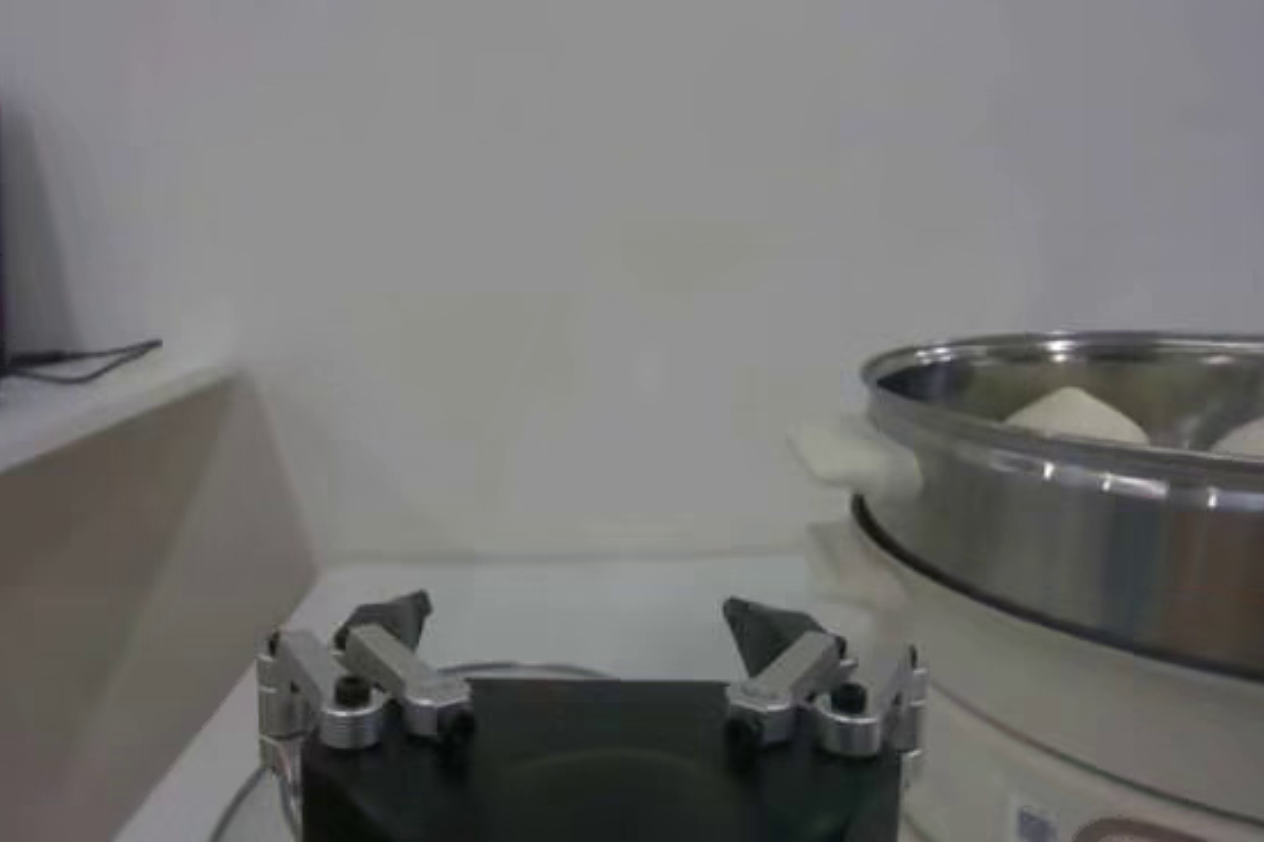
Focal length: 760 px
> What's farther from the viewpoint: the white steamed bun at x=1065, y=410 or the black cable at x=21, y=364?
black cable
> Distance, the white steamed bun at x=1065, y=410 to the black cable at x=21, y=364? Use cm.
80.0
